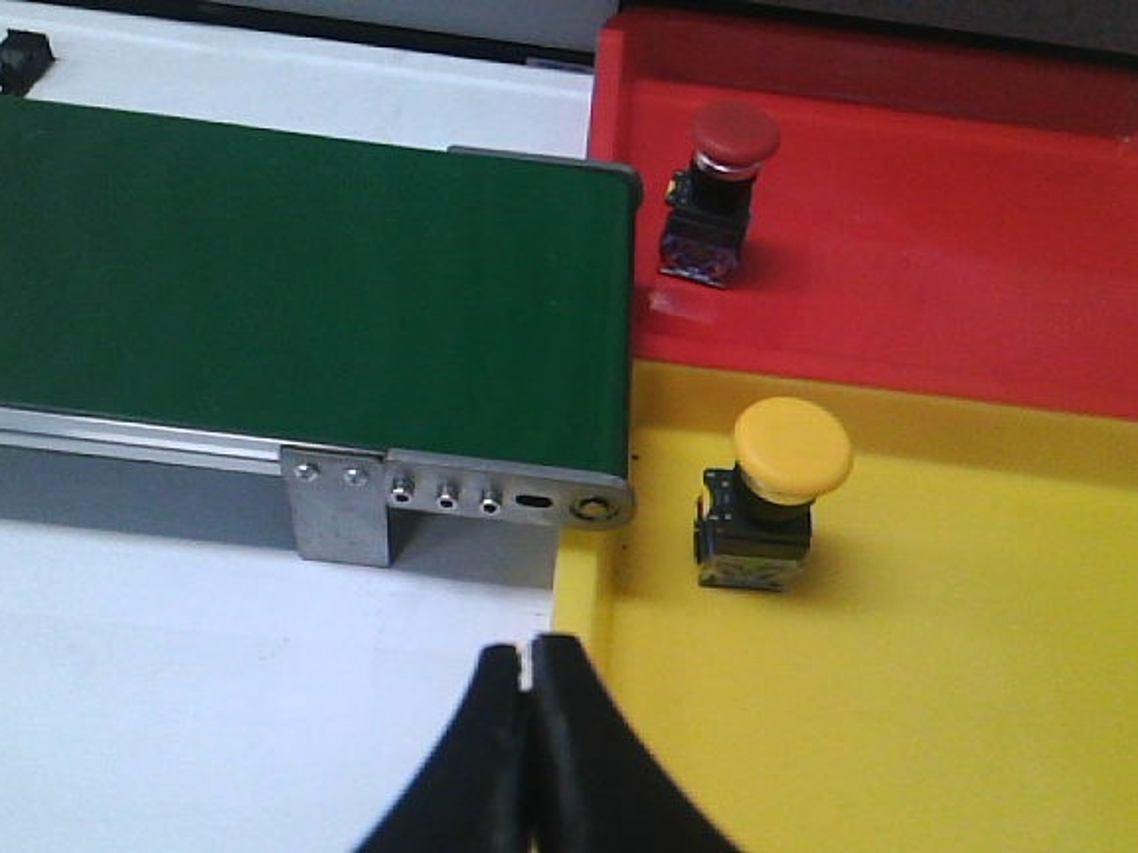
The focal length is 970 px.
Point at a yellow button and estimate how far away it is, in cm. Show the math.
Location: (793, 449)
Edge pixels: (768, 400), (816, 495)
Span in the image = √((816 − 768)² + (495 − 400)²) = 106 px
Actual span ≈ 3.6 cm
Distance from the camera = focal length × actual span / span in the image = 970 × 3.6 / 106 = 32.9 cm
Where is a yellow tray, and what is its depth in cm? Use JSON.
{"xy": [915, 729], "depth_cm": 33.5}
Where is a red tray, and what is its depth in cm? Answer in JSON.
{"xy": [955, 237], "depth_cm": 48.8}
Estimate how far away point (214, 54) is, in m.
0.541
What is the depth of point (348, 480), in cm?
31.2
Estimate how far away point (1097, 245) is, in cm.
49.3
